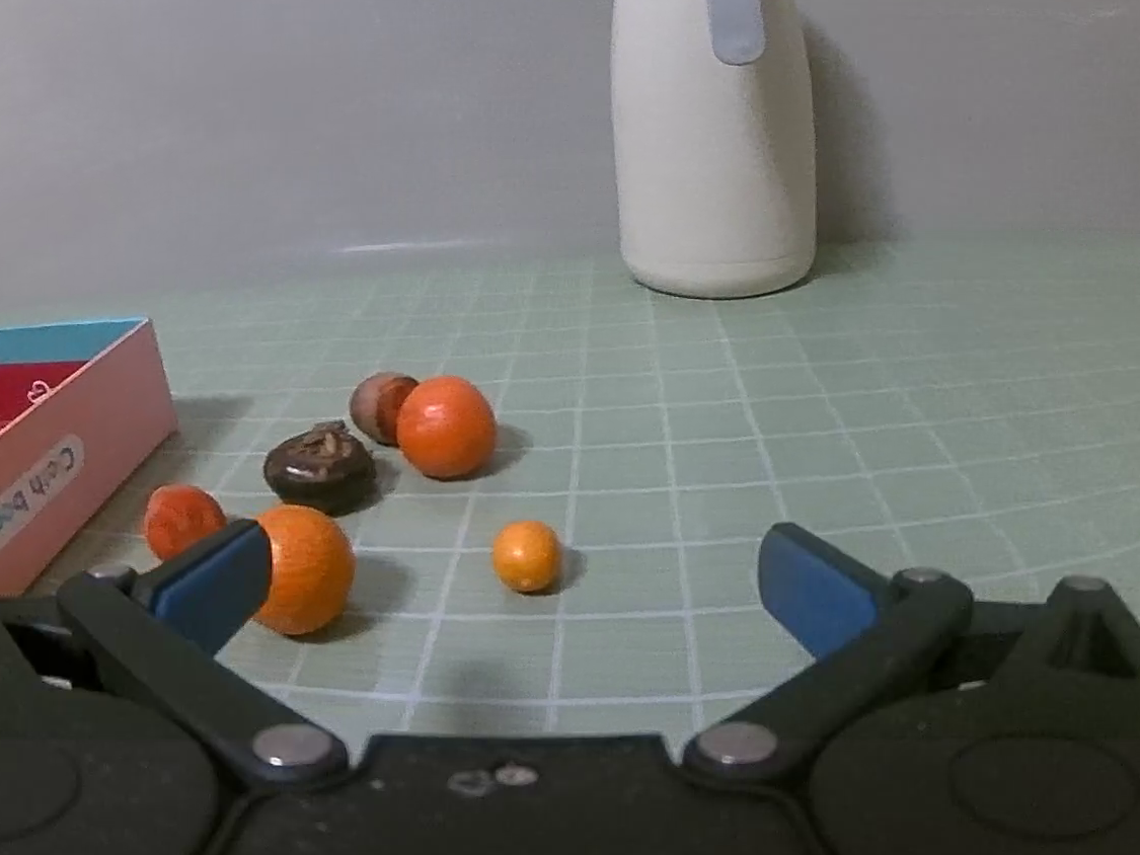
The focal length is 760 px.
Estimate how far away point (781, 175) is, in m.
0.413
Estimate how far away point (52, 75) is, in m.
0.585
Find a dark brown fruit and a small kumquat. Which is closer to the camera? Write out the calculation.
Dark brown fruit: at (319, 468), depth ≈ 26.6 cm
Small kumquat: at (525, 557), depth ≈ 21.5 cm
Depths: 21.5 < 26.6
Closer to the camera: small kumquat
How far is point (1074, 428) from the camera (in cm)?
25.4
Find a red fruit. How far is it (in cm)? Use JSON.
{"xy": [181, 518], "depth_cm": 23.6}
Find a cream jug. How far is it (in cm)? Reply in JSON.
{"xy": [707, 98], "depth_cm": 39.4}
